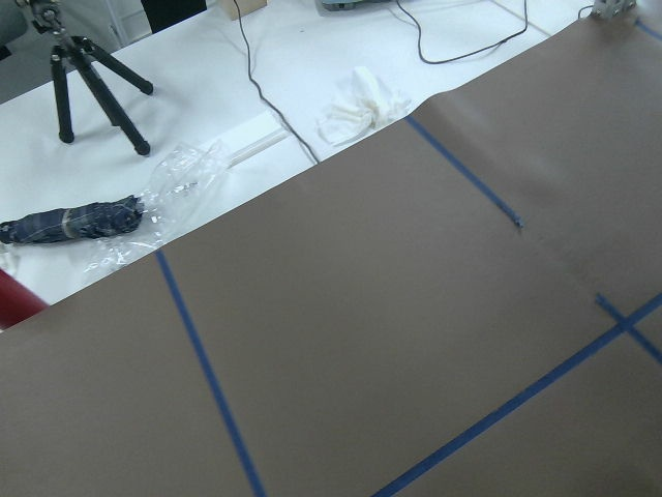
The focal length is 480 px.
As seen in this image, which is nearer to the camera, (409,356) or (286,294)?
(409,356)

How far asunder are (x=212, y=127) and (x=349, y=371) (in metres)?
0.58

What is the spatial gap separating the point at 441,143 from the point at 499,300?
244 mm

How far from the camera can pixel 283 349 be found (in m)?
0.51

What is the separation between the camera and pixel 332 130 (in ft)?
2.79

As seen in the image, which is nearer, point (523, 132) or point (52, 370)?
point (52, 370)

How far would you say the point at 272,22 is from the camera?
1.07 metres

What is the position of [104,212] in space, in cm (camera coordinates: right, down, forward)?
(-35.1, -6.0, 74.6)

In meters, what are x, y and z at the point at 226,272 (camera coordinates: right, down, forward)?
(-0.126, 0.026, 0.573)

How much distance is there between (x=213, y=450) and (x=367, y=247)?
275 millimetres

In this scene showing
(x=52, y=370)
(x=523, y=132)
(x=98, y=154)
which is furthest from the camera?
(x=98, y=154)

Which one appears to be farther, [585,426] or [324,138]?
[324,138]

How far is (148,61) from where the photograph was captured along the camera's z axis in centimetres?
103.0

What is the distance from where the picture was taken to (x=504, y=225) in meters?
0.58

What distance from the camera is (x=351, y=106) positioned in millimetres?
883

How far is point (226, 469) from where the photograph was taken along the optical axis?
0.45 m

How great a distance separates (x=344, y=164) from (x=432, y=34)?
0.49 metres

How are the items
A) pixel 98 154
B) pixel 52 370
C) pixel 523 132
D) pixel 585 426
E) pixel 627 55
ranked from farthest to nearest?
1. pixel 98 154
2. pixel 627 55
3. pixel 523 132
4. pixel 52 370
5. pixel 585 426

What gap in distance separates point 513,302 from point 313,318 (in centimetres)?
21.6

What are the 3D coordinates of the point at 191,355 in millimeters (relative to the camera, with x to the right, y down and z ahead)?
(-150, 112, 516)

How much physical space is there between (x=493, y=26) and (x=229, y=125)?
572mm

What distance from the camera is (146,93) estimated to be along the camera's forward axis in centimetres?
96.5

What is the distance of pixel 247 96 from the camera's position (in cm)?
93.1
